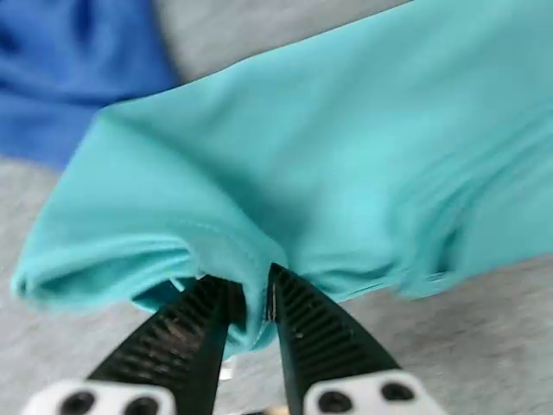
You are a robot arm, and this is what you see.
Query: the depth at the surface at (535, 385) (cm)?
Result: Approx. 25.2 centimetres.
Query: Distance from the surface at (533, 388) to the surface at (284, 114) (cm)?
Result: Approx. 24.1 centimetres.
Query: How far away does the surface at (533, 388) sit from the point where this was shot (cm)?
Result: Approx. 25.3 centimetres.
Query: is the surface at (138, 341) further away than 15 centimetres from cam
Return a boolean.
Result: False
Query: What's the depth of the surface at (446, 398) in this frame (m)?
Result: Approx. 0.257 metres.
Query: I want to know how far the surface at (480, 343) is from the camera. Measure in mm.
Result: Approx. 243 millimetres.
